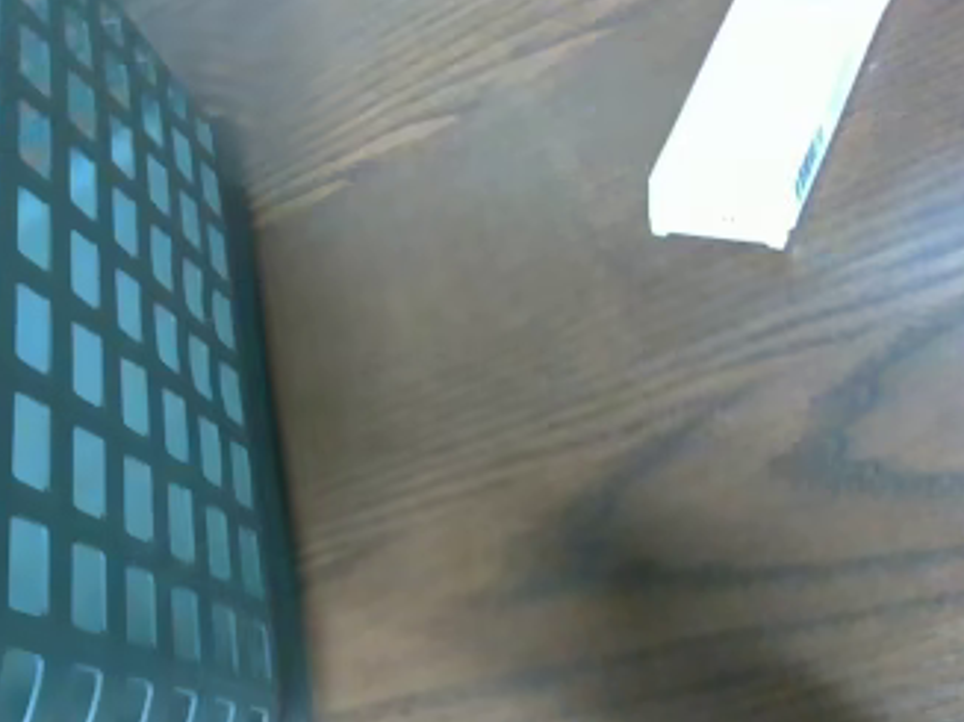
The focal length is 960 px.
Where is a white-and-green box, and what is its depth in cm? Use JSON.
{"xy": [773, 104], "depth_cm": 33.6}
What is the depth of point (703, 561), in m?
0.318
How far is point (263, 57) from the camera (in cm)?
50.2
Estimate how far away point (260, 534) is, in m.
0.361
